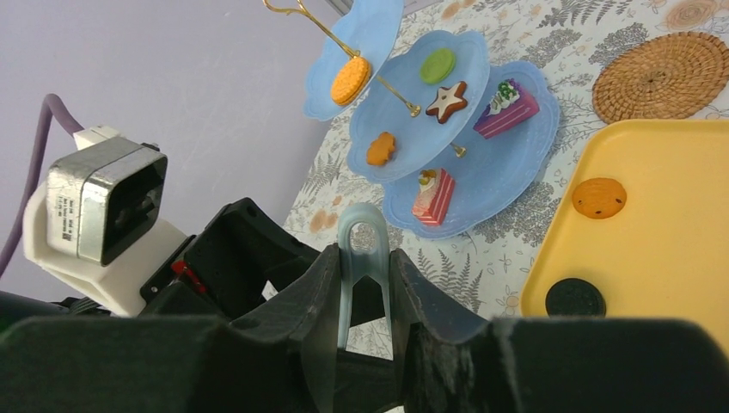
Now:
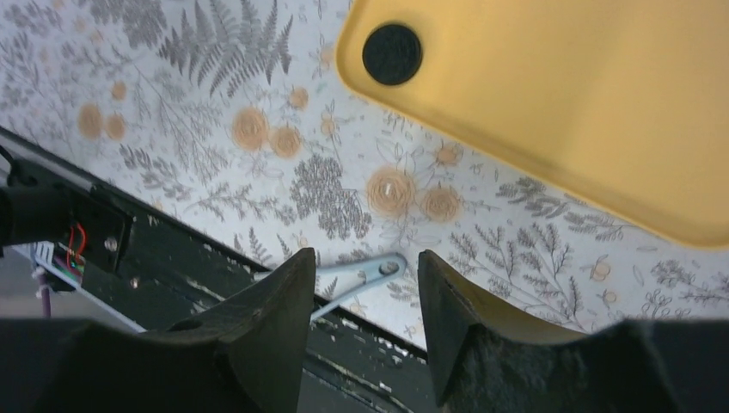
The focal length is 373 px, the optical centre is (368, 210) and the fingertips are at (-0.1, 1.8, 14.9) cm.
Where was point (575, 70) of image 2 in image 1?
out of view
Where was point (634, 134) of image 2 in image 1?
out of view
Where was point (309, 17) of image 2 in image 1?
[497, 271]
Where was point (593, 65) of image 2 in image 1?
out of view
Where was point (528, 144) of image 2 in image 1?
out of view
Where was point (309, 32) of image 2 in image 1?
[497, 283]
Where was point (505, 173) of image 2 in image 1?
out of view
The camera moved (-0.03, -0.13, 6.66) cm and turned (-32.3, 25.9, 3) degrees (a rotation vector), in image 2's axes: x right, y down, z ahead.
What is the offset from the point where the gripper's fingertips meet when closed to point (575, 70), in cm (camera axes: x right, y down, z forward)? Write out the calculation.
In image 1: out of view, so can't triangulate
Depth by eye ≈ 25.1 cm
Right of the camera ≈ 14.1 cm
Down from the camera ≈ -9.6 cm
From the fingertips = (right, down, depth) - fingertips = (14.1, -9.6, 25.1) - (-0.1, 1.8, 14.9) = (14.2, -11.4, 10.2) cm
Between the fingers? no
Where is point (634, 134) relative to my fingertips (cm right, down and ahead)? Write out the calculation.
In image 1: out of view, so can't triangulate
Depth by eye ≈ 24.2 cm
Right of the camera ≈ 17.5 cm
Down from the camera ≈ -5.0 cm
From the fingertips = (right, down, depth) - fingertips = (17.5, -5.0, 24.2) - (-0.1, 1.8, 14.9) = (17.6, -6.8, 9.3) cm
Between the fingers? no
